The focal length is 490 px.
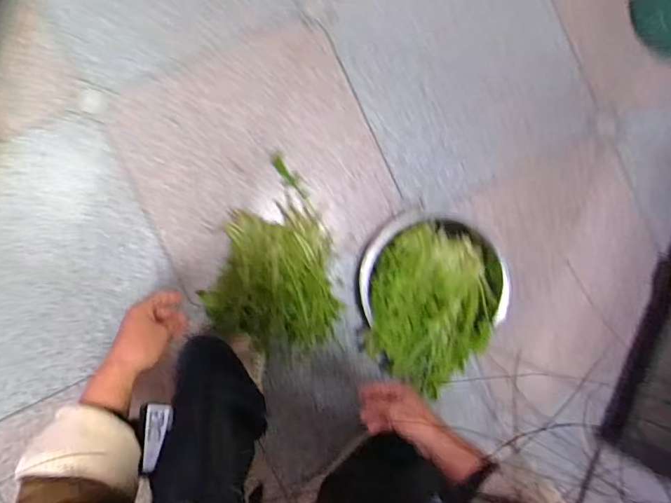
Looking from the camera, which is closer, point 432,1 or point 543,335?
point 432,1

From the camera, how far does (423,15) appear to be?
3.798 ft

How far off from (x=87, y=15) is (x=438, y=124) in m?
0.833

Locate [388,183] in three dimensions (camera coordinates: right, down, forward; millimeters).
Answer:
(125, -163, 1179)

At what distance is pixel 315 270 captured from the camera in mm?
1081

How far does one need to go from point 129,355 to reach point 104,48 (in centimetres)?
82.3

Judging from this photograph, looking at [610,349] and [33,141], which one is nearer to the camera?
[33,141]

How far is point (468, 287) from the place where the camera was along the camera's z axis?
44.60 inches

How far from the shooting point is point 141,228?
3.545ft

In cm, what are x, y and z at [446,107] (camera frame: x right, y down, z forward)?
(26.8, -34.8, 118.8)

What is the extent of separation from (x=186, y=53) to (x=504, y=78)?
0.750 m

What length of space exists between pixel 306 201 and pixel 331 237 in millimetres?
105

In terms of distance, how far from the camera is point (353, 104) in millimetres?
1159

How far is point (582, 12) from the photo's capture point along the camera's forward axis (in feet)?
4.460

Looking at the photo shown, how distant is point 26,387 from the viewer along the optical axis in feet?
3.440

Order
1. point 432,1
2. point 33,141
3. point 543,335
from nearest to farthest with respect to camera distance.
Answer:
1. point 33,141
2. point 432,1
3. point 543,335

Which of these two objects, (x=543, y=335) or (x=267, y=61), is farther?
(x=543, y=335)

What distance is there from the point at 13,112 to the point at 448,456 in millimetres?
1091

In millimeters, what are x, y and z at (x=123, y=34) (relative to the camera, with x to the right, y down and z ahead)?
(-473, -482, 1057)

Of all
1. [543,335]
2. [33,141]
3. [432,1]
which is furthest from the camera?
[543,335]

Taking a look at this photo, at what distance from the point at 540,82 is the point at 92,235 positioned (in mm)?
1120

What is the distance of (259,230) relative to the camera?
41.58 inches

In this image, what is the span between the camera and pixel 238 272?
3.428 ft
